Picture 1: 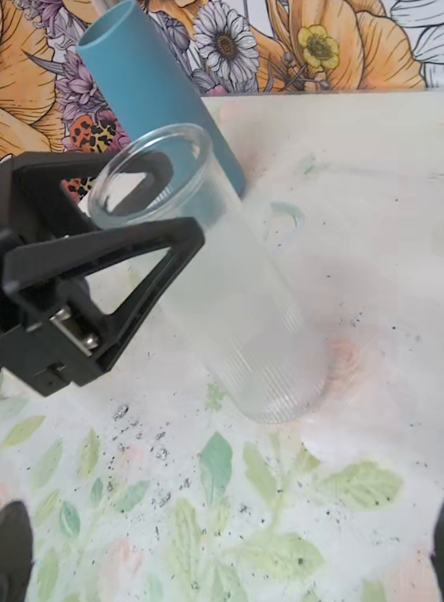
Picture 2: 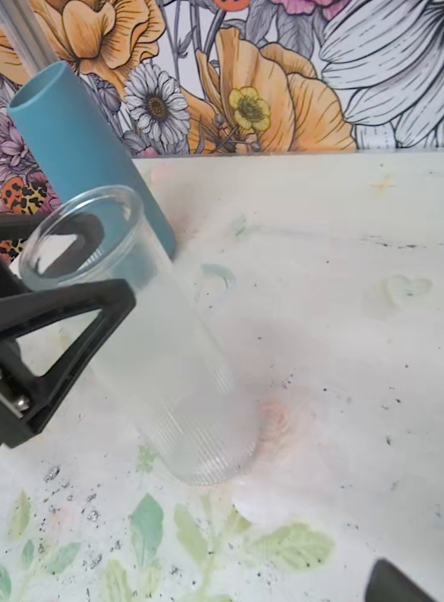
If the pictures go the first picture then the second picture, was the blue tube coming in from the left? no
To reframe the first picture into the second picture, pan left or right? right
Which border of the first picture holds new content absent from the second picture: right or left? left
